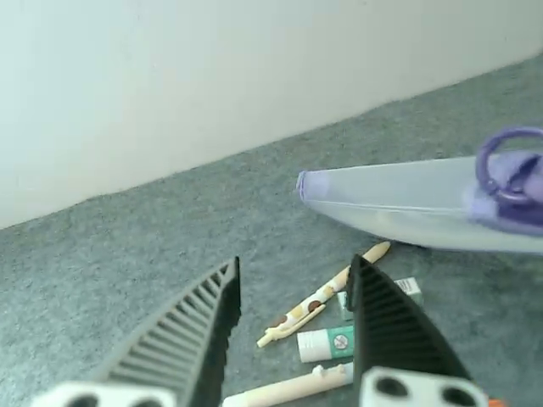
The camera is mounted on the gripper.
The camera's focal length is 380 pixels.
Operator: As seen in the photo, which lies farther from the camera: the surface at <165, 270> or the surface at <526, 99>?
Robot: The surface at <526, 99>
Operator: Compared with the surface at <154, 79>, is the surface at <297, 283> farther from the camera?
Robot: No
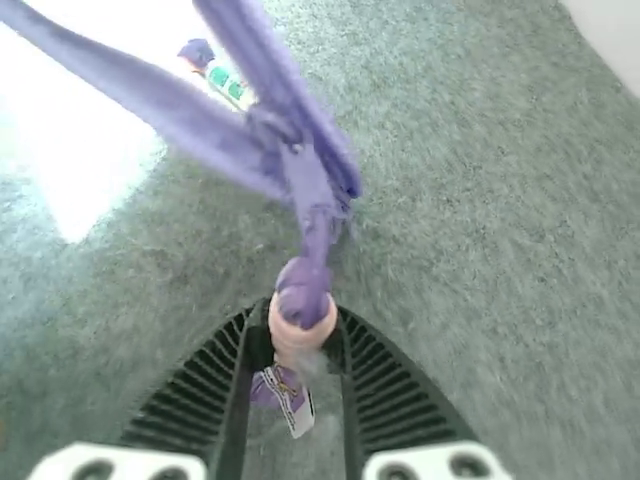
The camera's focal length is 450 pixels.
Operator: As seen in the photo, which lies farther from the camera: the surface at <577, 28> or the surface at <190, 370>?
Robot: The surface at <577, 28>
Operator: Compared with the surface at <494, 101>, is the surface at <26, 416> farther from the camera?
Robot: No
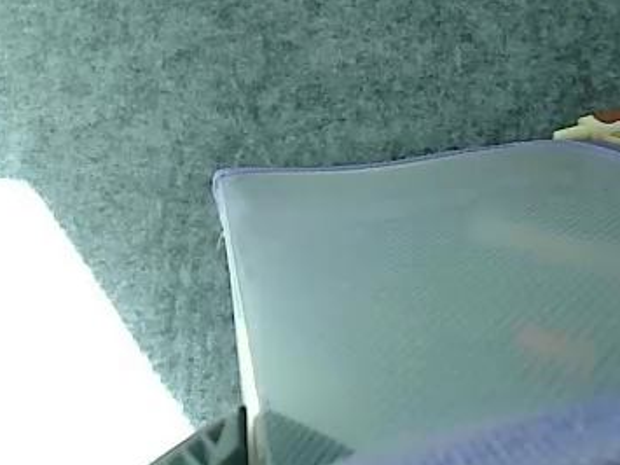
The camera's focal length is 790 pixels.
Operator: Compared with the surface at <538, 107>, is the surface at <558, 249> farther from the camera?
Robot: No
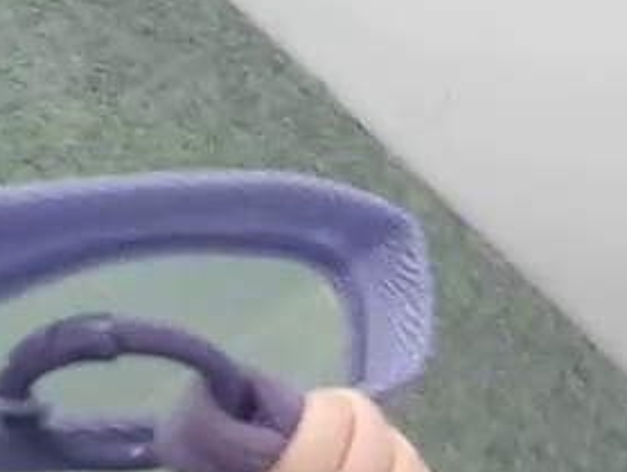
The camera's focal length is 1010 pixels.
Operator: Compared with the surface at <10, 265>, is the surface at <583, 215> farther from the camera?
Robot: Yes
